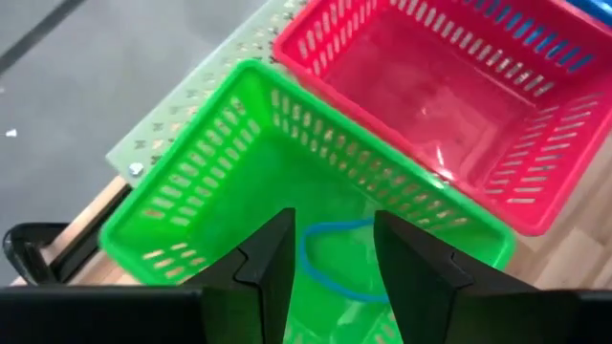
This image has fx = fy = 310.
<question>depth from camera for the point at (41, 136)
Answer in a sentence.</question>
<answer>I'd estimate 48.5 in.</answer>
<question>depth from camera for the point at (565, 264)
Answer in a sentence.</question>
<answer>I'd estimate 12.1 in.</answer>
<question>depth from camera for the point at (30, 206)
Answer in a sentence.</question>
<answer>I'd estimate 46.2 in.</answer>
<question>depth from camera for the point at (505, 231)
Answer in a sentence.</question>
<answer>I'd estimate 5.6 in.</answer>
<question>depth from camera for the point at (35, 128)
Answer in a sentence.</question>
<answer>I'd estimate 48.8 in.</answer>
<question>depth from camera for the point at (557, 228)
Answer in a sentence.</question>
<answer>I'd estimate 12.4 in.</answer>
<question>Check: the point at (569, 314) nearer than 2 in to camera? Answer yes or no.</question>
<answer>Yes</answer>
